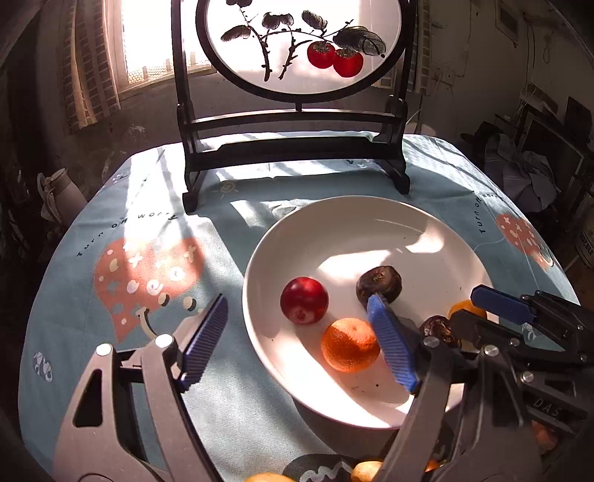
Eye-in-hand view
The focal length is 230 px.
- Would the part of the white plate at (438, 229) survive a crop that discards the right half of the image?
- No.
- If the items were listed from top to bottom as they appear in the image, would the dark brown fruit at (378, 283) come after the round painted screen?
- Yes.
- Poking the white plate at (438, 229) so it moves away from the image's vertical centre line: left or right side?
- Left.
